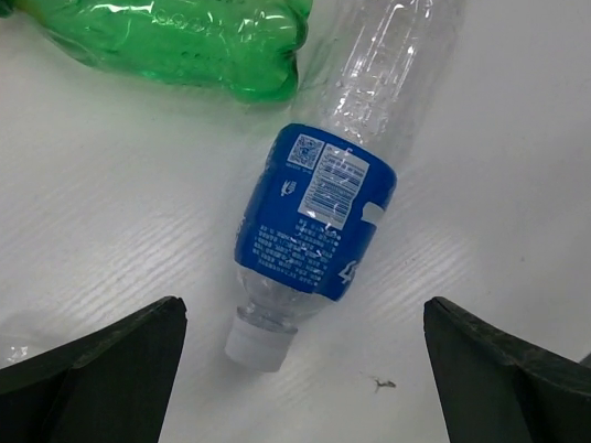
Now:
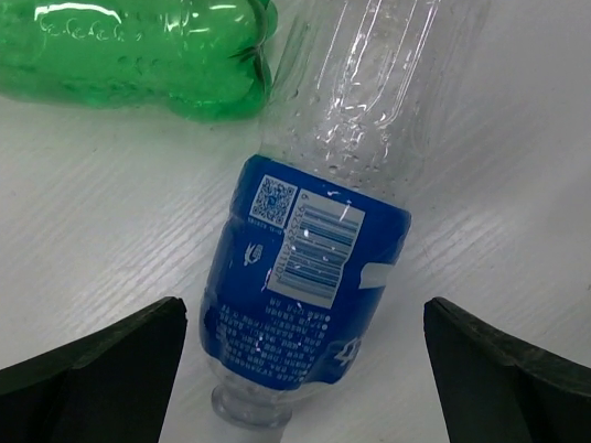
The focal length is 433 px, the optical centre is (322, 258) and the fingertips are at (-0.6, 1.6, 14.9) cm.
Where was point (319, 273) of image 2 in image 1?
[335, 203]
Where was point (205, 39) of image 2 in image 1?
[259, 39]
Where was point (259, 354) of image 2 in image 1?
[288, 260]
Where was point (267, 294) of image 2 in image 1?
[297, 216]
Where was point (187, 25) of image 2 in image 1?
[248, 28]
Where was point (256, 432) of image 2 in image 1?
[274, 333]
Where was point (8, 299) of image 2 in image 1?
[64, 232]
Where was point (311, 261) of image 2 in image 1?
[330, 194]
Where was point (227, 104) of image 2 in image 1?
[266, 91]
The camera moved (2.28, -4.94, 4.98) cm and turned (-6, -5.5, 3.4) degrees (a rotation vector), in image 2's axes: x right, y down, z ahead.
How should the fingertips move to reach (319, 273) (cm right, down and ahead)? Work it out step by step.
Match in image 1: (335, 203)
Lens distortion: small
With the camera's turn undone = (335, 203) rotated by (6, 5.5, -3.4) degrees = (373, 154)
Parallax in y = 154 - 273 = -119 px
Pixels from centre = 154 - 258 = -104 px
Depth = (focal length · move down - pixels from centre · move ahead) / parallax = (433 · (-4.94) - (-104) · 4.98) / (-119) = (-2139.02 - (-517.92)) / (-119) = -1621.1 / (-119) = 13.6 cm
Right of the camera = (x - centre x) · depth / focal length = (319 - 322) · 13.6 / 433 = -0.1 cm
Down from the camera = (y - centre y) · depth / focal length = (273 - 258) · 13.6 / 433 = 0.5 cm
From the fingertips = (right, down, depth) - fingertips = (-0.1, 0.5, 13.6) - (-0.6, 1.6, 14.9) = (0.5, -1.1, -1.3) cm
Between the fingers? maybe
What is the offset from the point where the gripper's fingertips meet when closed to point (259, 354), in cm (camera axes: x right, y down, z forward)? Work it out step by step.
Match in image 1: (288, 260)
Lens distortion: small
With the camera's turn undone = (288, 260) rotated by (6, 5.5, -3.4) degrees = (328, 215)
Parallax in y = 215 - 354 = -139 px
Pixels from centre = 215 - 258 = -43 px
Depth = (focal length · move down - pixels from centre · move ahead) / parallax = (433 · (-4.94) - (-43) · 4.98) / (-139) = (-2139.02 - (-214.14)) / (-139) = -1924.88 / (-139) = 13.8 cm
Right of the camera = (x - centre x) · depth / focal length = (259 - 322) · 13.8 / 433 = -2.0 cm
Down from the camera = (y - centre y) · depth / focal length = (354 - 258) · 13.8 / 433 = 3.1 cm
From the fingertips = (right, down, depth) - fingertips = (-2.0, 3.1, 13.8) - (-0.6, 1.6, 14.9) = (-1.4, 1.5, -1.1) cm
Between the fingers? yes
